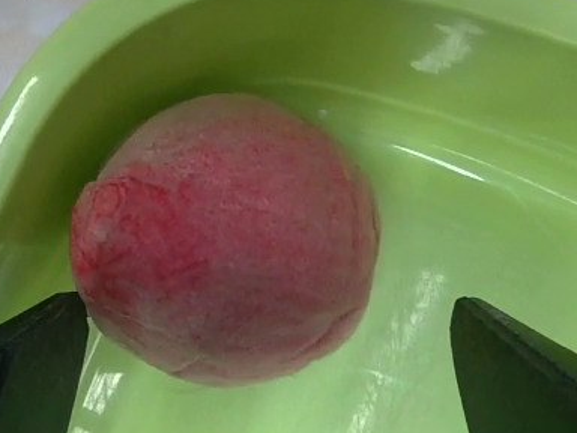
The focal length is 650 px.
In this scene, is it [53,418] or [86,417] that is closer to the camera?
[53,418]

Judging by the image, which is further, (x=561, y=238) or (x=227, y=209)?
(x=561, y=238)

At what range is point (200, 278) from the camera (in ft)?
0.432

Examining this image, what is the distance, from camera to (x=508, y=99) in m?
0.166

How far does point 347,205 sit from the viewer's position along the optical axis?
5.74 inches

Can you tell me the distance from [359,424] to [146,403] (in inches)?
2.71

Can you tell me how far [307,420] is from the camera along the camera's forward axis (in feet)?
0.682

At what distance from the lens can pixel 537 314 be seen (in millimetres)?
212

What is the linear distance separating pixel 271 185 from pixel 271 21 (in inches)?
1.31

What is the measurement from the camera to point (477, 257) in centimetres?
20.7

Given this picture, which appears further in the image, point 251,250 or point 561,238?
point 561,238

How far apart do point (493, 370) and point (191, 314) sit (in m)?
0.060

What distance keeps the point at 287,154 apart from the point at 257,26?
0.027m

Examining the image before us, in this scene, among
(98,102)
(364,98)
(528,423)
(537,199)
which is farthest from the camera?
(537,199)

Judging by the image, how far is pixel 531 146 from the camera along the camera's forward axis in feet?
0.640

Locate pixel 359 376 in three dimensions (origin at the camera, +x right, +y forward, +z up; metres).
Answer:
(0.023, 0.208, -0.051)

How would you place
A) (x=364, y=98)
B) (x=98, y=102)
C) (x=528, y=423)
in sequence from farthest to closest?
(x=364, y=98)
(x=98, y=102)
(x=528, y=423)

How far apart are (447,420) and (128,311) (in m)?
0.124

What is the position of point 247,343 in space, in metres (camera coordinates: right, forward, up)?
(-0.009, 0.139, -0.027)

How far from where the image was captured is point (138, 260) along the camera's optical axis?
0.434ft

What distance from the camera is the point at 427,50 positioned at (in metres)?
0.145

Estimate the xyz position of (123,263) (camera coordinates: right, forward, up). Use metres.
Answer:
(-0.034, 0.133, -0.010)

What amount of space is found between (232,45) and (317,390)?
0.376 feet
